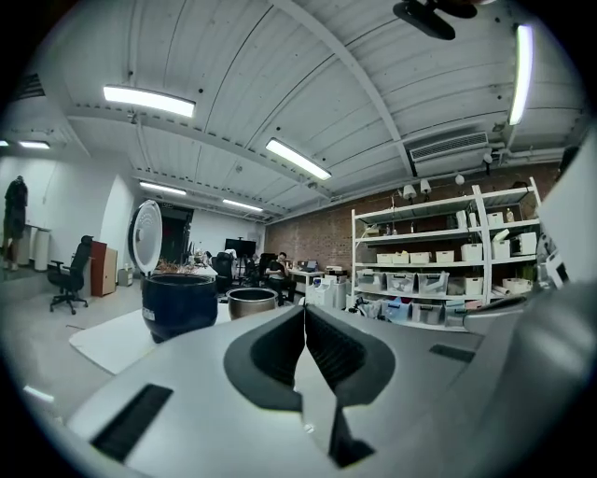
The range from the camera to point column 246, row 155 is 85 inches.
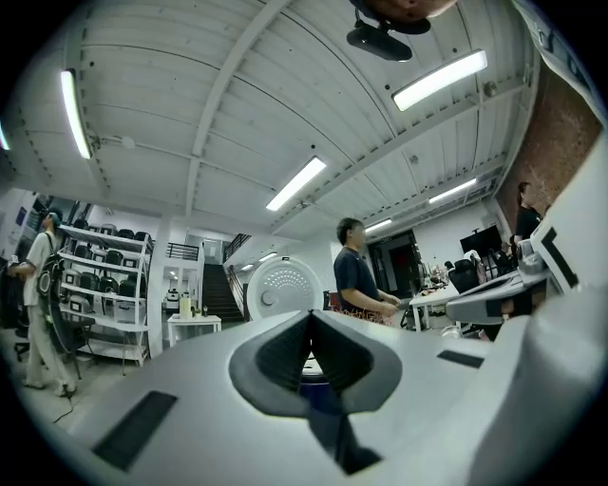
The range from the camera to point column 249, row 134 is 57 inches.
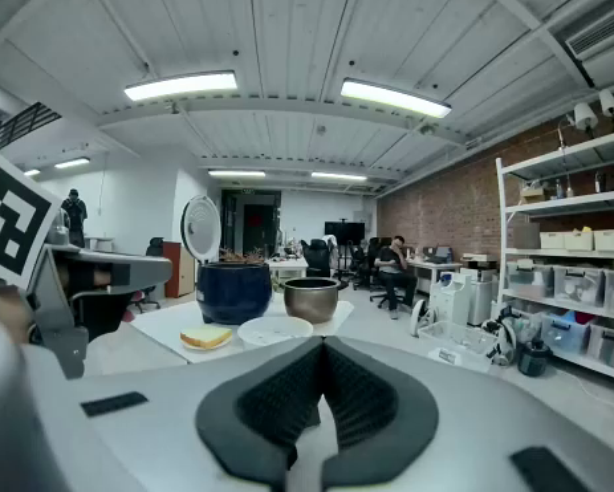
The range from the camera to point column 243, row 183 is 197 inches.
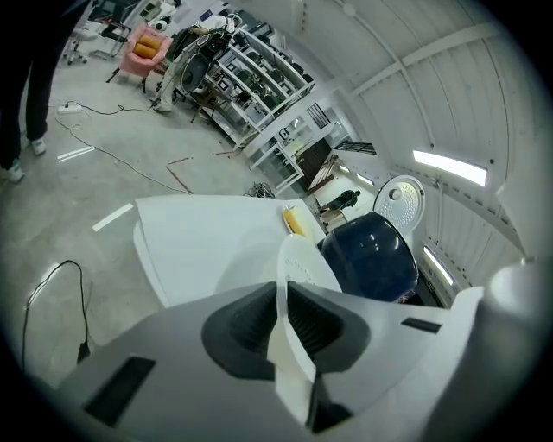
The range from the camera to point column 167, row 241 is 4 inches.
